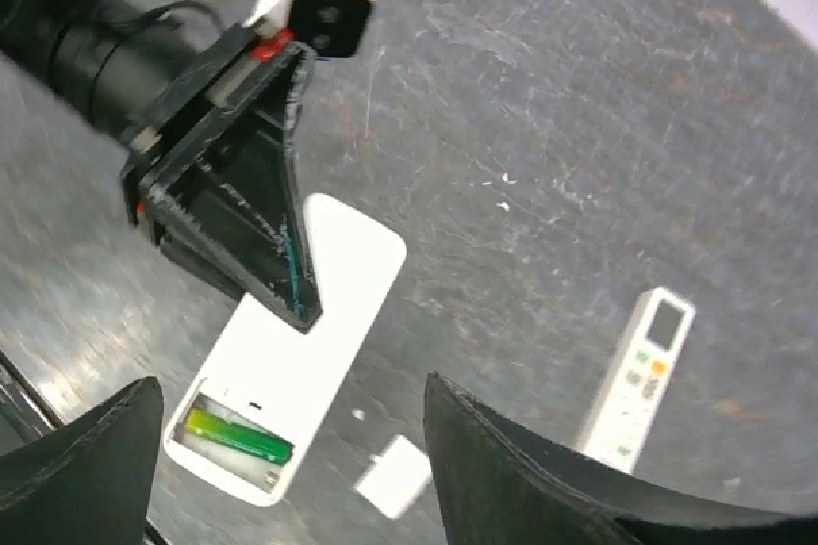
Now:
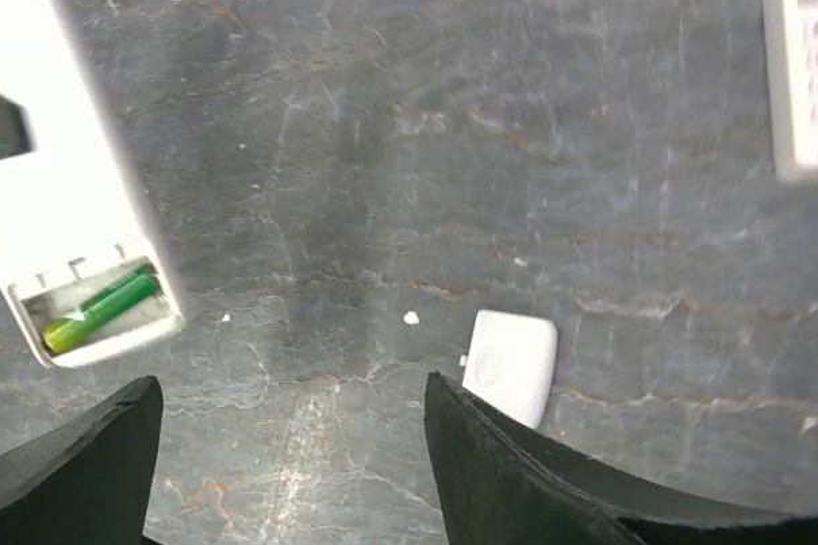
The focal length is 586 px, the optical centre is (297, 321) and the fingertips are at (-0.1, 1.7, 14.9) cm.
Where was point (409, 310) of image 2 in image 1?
[360, 409]
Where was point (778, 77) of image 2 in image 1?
[599, 401]
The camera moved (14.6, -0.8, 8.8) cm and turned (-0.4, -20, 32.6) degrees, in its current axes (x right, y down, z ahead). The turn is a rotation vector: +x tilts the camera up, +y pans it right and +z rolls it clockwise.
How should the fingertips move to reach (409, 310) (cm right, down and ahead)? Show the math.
Same point in image 1: (360, 409)
Lens distortion: small
With the camera's turn undone = (360, 409) rotated by (0.4, 20, -32.6) degrees = (616, 300)
Disparity in x = 616 - 409 = 207 px
Pixels from centre = 616 - 297 = 319 px
Depth = (focal length * move right - pixels from centre * move ahead) / disparity = (586 * 14.6 - 319 * 8.8) / 207 = (8555.6 - 2807.2) / 207 = 5748.4 / 207 = 27.8 cm
Right of the camera = (x - centre x) * depth / focal length = (409 - 297) * 27.8 / 586 = 5.3 cm
Down from the camera = (y - centre y) * depth / focal length = (310 - 321) * 27.8 / 586 = -0.5 cm
From the fingertips = (right, down, depth) - fingertips = (5.3, -0.5, 27.8) - (-0.1, 1.7, 14.9) = (5.4, -2.2, 12.9) cm
Between the fingers? no
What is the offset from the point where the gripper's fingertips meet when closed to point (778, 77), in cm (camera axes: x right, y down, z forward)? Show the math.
Same point in image 1: (599, 401)
Lens distortion: small
With the camera's turn undone = (599, 401) rotated by (0.4, 20, -32.6) degrees = (912, 122)
Disparity in x = 912 - 778 = 134 px
Pixels from centre = 912 - 297 = 615 px
Depth = (focal length * move right - pixels from centre * move ahead) / disparity = (586 * 14.6 - 615 * 8.8) / 134 = (8555.6 - 5412) / 134 = 3143.6 / 134 = 23.5 cm
Right of the camera ~ 19.5 cm
Down from the camera ~ -9.9 cm
From the fingertips = (right, down, depth) - fingertips = (19.5, -9.9, 23.5) - (-0.1, 1.7, 14.9) = (19.6, -11.6, 8.6) cm
Between the fingers? no
